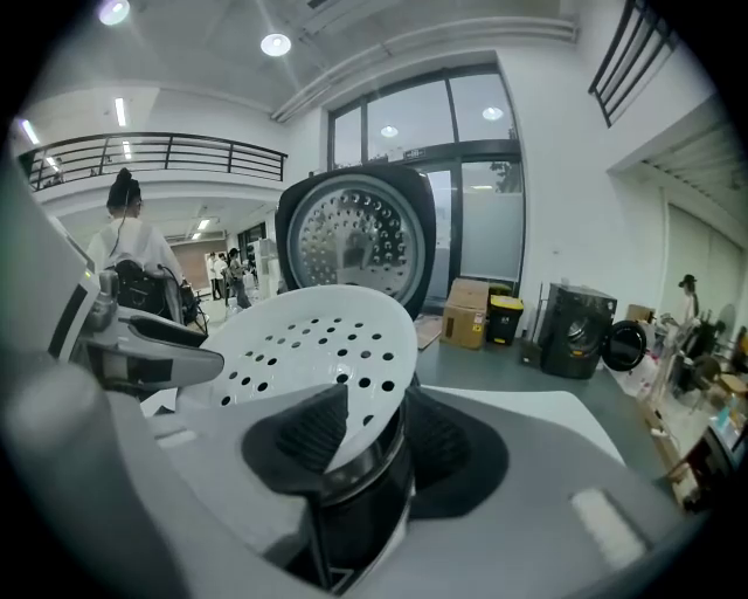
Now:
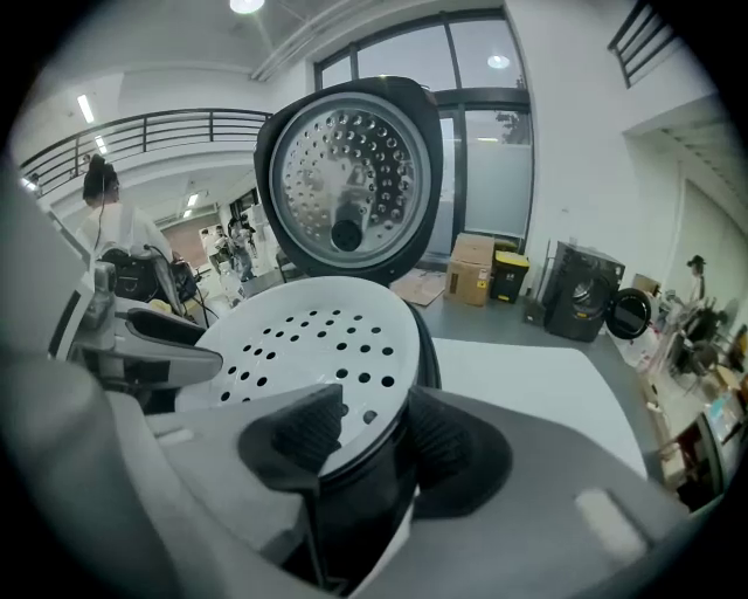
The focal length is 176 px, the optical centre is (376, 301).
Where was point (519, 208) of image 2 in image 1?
[512, 253]
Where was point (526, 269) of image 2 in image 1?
[520, 312]
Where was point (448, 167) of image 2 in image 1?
[445, 217]
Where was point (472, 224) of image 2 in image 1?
[468, 269]
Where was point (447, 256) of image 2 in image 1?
[443, 300]
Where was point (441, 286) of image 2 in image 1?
[437, 329]
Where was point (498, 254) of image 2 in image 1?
[493, 298]
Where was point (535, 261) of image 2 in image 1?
[529, 303]
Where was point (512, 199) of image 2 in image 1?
[505, 245]
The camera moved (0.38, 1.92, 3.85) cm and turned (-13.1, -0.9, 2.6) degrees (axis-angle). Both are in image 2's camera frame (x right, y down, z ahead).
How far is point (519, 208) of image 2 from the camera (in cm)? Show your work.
Same point in image 1: (512, 253)
Lens distortion: too large to triangulate
Depth by eye ≈ 182.4 cm
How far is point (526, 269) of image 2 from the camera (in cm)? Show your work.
Same point in image 1: (520, 312)
Lens distortion: too large to triangulate
Depth by eye ≈ 162.6 cm
